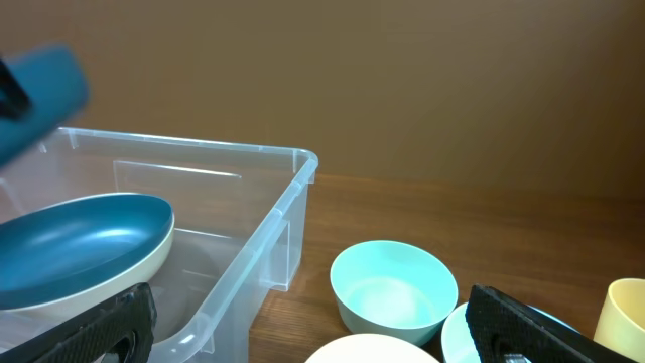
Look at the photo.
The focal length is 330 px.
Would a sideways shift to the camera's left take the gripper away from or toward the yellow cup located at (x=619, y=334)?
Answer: away from
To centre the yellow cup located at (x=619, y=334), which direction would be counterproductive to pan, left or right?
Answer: left
